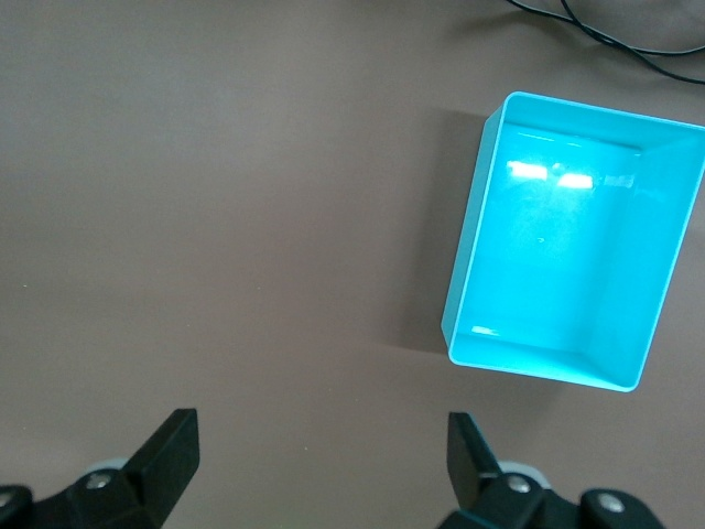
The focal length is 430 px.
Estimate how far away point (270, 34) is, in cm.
54.9
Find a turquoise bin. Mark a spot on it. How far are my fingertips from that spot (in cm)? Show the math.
Where the fingertips would meet: at (327, 421), depth ≈ 16.4 cm
Turquoise bin: at (584, 192), depth ≈ 58.1 cm
Forward = object depth - fingertip depth = 58.1 - 16.4 = 41.7 cm
Right of the fingertips ≈ 32.5 cm
Down from the fingertips ≈ -16.1 cm
Straight-line distance = √(forward² + right² + down²) = √(41.7² + 32.5² + (-16.1)²) = 55.3 cm
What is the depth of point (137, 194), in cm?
58.3
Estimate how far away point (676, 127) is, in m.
0.470
